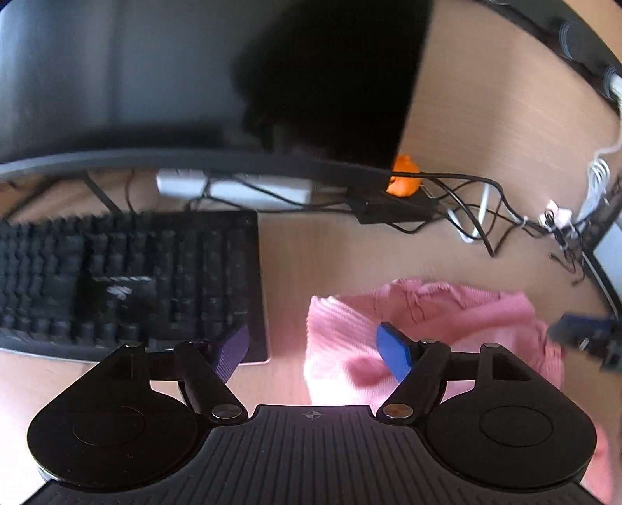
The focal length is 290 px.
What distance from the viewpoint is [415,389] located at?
0.07 m

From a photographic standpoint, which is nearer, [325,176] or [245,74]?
[245,74]

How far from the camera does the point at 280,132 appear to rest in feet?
0.66

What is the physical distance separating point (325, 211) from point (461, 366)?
11.21 inches

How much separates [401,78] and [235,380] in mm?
254

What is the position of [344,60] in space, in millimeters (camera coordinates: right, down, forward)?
(23, -135, 166)

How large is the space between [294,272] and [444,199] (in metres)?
0.26

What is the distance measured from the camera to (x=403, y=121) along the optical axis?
0.20 m

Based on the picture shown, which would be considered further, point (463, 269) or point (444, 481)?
point (463, 269)

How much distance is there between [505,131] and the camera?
31.7 centimetres

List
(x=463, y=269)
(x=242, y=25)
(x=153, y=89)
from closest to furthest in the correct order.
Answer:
(x=242, y=25), (x=153, y=89), (x=463, y=269)

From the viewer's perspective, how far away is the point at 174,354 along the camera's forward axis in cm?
8.8

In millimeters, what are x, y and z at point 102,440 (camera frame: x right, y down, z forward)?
(-45, 39, 40)

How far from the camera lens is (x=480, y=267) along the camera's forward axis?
1.091ft

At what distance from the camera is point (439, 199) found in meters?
0.38

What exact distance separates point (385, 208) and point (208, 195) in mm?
205

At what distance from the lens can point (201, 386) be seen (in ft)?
0.23

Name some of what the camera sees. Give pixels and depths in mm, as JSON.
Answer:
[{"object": "black keyboard", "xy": [128, 280], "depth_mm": 196}, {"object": "dark monitor", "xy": [194, 78], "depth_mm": 165}, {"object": "pink ribbed garment", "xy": [447, 323], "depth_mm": 246}]
